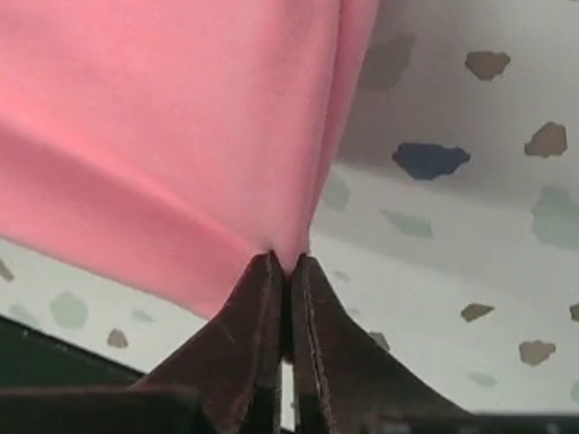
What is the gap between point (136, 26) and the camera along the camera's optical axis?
17.1 centimetres

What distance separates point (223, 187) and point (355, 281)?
0.069 metres

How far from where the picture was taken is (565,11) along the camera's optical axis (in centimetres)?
15.5

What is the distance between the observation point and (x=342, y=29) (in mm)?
150

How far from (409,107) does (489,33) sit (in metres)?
0.028

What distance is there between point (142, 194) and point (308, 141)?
0.158ft

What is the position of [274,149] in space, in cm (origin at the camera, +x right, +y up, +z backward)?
(-0.3, 1.5, -15.3)

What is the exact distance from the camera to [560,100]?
6.52 inches

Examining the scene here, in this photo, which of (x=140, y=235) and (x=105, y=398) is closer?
(x=105, y=398)

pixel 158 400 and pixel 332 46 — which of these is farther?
pixel 332 46

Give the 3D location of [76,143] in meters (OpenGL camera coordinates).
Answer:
(-0.054, 0.019, -0.179)

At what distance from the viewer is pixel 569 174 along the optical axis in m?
0.174

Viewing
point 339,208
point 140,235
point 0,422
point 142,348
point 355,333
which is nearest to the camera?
point 0,422

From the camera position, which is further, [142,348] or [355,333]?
[142,348]

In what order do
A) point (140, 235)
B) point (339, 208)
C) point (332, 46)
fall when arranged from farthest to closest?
1. point (339, 208)
2. point (140, 235)
3. point (332, 46)

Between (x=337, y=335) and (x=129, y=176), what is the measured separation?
0.093 metres

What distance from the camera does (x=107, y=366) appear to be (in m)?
0.284

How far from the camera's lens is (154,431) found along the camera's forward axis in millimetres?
34

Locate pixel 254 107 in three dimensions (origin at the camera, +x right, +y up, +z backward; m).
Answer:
(-0.008, 0.024, -0.156)

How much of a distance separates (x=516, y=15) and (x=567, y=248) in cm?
6.3

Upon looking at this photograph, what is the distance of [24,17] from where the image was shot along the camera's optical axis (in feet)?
0.598

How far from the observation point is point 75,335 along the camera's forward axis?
284 millimetres

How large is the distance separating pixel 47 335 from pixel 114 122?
0.147 m
